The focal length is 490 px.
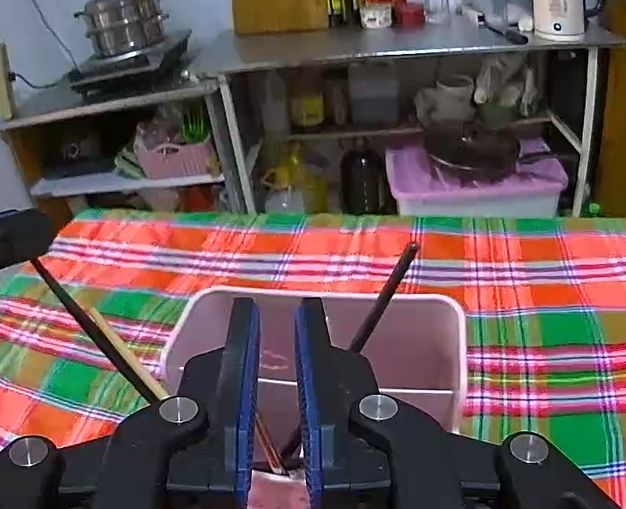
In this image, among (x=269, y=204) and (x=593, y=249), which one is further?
(x=269, y=204)

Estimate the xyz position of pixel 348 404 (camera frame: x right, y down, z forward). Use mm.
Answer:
(7, 28, 88)

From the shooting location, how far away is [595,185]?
1.41 m

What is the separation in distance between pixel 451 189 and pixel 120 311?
1.06 m

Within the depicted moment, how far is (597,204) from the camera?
1302 mm

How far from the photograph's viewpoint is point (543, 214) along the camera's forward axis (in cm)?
133.2

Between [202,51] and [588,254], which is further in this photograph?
[202,51]

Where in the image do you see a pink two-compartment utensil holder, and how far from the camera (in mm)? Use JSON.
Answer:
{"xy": [427, 334], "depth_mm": 263}

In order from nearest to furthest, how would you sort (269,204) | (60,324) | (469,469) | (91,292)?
(469,469)
(60,324)
(91,292)
(269,204)

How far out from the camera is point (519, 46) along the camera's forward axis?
105.8 cm

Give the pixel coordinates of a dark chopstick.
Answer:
(383,294)

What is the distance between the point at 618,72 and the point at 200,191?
1400 millimetres

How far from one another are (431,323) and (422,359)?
1.07 inches

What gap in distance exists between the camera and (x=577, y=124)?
1.30 metres

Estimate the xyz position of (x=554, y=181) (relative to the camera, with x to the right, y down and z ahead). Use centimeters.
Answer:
(70.3, -18.9, 128.1)

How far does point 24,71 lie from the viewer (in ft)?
4.36

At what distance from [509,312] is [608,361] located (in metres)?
0.10

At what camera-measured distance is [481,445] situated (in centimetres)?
7.8

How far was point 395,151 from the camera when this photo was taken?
5.088ft
